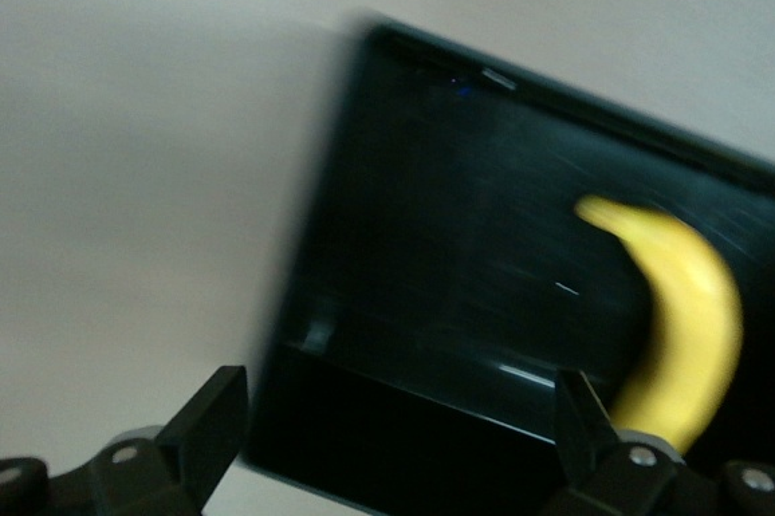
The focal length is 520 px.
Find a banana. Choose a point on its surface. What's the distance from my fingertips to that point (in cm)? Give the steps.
Where the fingertips would meet: at (400, 396), depth ≈ 16.4 cm
Banana: at (672, 396), depth ≈ 30.8 cm
Forward = object depth - fingertip depth = 30.8 - 16.4 = 14.4 cm
Right of the fingertips ≈ 15.3 cm
Down from the fingertips ≈ 5.5 cm
Total distance = √(forward² + right² + down²) = √(14.4² + 15.3² + 5.5²) = 21.7 cm
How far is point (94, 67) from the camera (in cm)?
33.2
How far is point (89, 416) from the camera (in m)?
0.400
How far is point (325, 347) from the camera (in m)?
0.367
